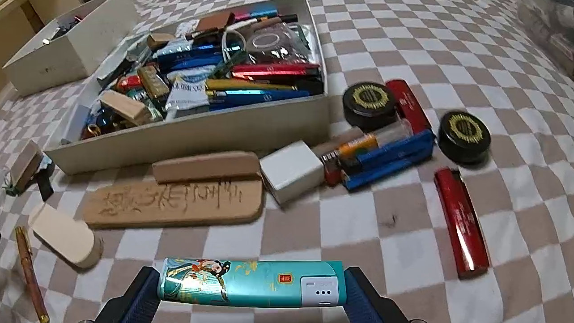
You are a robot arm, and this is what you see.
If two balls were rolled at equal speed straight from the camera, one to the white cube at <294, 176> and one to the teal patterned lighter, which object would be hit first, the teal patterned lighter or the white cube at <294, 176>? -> the teal patterned lighter
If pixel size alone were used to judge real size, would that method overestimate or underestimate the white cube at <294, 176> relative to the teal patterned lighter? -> underestimate
